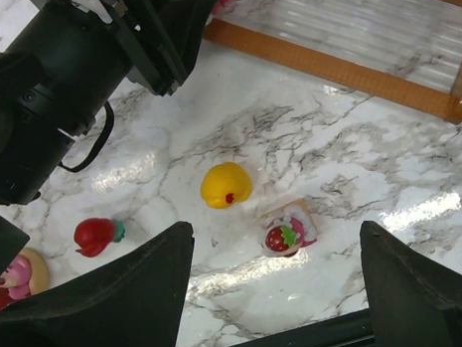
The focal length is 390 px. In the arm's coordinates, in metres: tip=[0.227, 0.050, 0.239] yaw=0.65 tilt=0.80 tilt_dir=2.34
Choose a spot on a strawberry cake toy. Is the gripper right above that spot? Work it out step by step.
Strawberry cake toy: at (289, 227)
Going straight down, the gripper lands at: (315, 181)
Offset right in the image ≈ -0.019 m
Offset up in the image ≈ -0.033 m
Image right, in the arm's axes = (cos(yaw), sin(yaw)) = (cos(0.65), sin(0.65)) = (0.796, 0.605)
Image up, in the arm's axes = (-sin(yaw), cos(yaw)) = (-0.605, 0.796)
Move = offset right · image right + offset up · image up = -0.019 · (0.796, 0.605) + (-0.033) · (-0.605, 0.796) = (0.005, -0.038) m
New position = tip + move = (0.227, 0.050) + (0.005, -0.038) = (0.232, 0.012) m
Distance to move = √(0.005² + (-0.038)²) = 0.038 m
Lined up (within 0.02 m)? 0.038 ≥ 0.02, so no
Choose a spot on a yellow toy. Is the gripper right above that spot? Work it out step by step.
Yellow toy: at (227, 184)
Going straight down, the gripper lands at: (315, 181)
Offset right in the image ≈ -0.072 m
Offset up in the image ≈ 0.002 m
Image right, in the arm's axes = (cos(yaw), sin(yaw)) = (cos(0.65), sin(0.65)) = (0.796, 0.605)
Image up, in the arm's axes = (-sin(yaw), cos(yaw)) = (-0.605, 0.796)
Move = offset right · image right + offset up · image up = -0.072 · (0.796, 0.605) + 0.002 · (-0.605, 0.796) = (-0.059, -0.042) m
New position = tip + move = (0.227, 0.050) + (-0.059, -0.042) = (0.168, 0.008) m
Distance to move = √((-0.059)² + (-0.042)²) = 0.072 m
Lined up (within 0.02 m)? 0.072 ≥ 0.02, so no
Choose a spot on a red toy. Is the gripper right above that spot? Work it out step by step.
Red toy: at (94, 234)
Going straight down, the gripper lands at: (315, 181)
Offset right in the image ≈ -0.202 m
Offset up in the image ≈ -0.044 m
Image right, in the arm's axes = (cos(yaw), sin(yaw)) = (cos(0.65), sin(0.65)) = (0.796, 0.605)
Image up, in the arm's axes = (-sin(yaw), cos(yaw)) = (-0.605, 0.796)
Move = offset right · image right + offset up · image up = -0.202 · (0.796, 0.605) + (-0.044) · (-0.605, 0.796) = (-0.134, -0.157) m
New position = tip + move = (0.227, 0.050) + (-0.134, -0.157) = (0.093, -0.107) m
Distance to move = √((-0.134)² + (-0.157)²) = 0.206 m
Lined up (within 0.02 m)? 0.206 ≥ 0.02, so no
